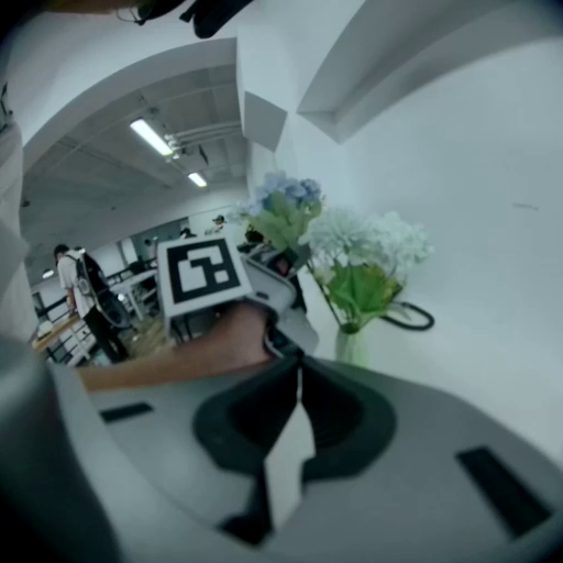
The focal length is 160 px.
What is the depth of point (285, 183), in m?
0.22
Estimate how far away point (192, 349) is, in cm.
10.8
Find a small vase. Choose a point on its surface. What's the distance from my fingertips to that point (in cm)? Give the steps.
Where the fingertips would meet: at (287, 355), depth ≈ 10.7 cm
Small vase: at (352, 351), depth ≈ 21.8 cm
Forward = object depth - fingertip depth = 21.8 - 10.7 = 11.1 cm
Right of the fingertips ≈ 8.5 cm
Down from the fingertips ≈ 5.2 cm
Straight-line distance = √(forward² + right² + down²) = √(11.1² + 8.5² + 5.2²) = 14.9 cm
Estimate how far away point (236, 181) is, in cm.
484.1
